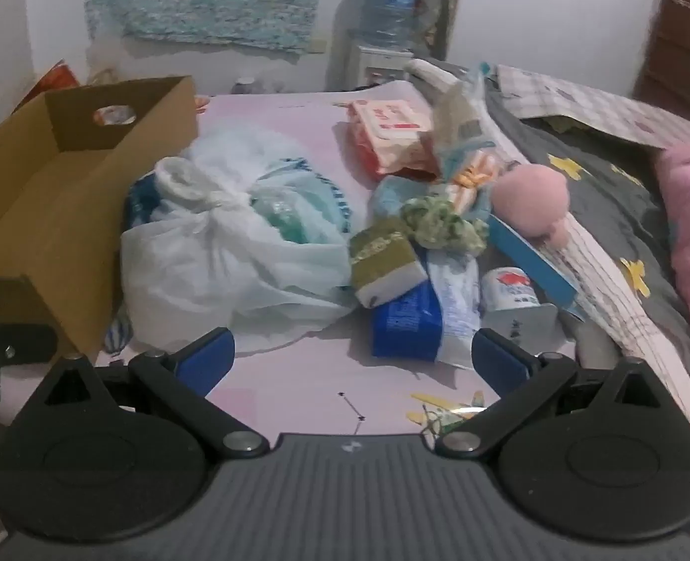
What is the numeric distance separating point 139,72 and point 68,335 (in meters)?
1.946

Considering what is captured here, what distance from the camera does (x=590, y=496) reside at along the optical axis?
0.131 feet

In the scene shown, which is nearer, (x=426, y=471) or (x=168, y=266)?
(x=426, y=471)

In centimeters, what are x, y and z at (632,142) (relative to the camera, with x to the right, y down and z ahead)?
(55.4, -25.0, 51.5)

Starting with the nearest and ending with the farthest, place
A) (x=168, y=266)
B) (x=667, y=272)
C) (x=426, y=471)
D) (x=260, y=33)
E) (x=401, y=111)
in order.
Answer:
(x=426, y=471)
(x=168, y=266)
(x=667, y=272)
(x=401, y=111)
(x=260, y=33)

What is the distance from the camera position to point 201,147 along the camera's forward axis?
288 mm

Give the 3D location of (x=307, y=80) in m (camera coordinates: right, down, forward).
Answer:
(-0.204, -1.064, 1.771)

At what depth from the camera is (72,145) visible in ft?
1.497

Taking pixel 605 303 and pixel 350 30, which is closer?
pixel 605 303

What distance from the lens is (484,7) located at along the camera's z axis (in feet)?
4.843

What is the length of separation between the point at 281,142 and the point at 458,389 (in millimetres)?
283

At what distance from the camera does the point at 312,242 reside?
285mm

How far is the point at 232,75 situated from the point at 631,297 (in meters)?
1.975

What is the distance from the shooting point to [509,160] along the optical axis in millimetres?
440

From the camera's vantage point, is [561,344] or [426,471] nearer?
[426,471]

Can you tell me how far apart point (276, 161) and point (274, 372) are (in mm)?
188

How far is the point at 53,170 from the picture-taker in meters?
0.427

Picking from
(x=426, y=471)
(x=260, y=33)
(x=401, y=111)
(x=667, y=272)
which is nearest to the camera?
(x=426, y=471)

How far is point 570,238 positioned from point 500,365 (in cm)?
33.8

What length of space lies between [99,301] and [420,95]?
650mm

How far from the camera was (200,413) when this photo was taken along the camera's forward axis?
0.068 metres

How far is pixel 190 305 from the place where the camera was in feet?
0.850

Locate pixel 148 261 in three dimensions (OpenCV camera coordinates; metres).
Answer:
(-0.152, -0.012, 0.257)
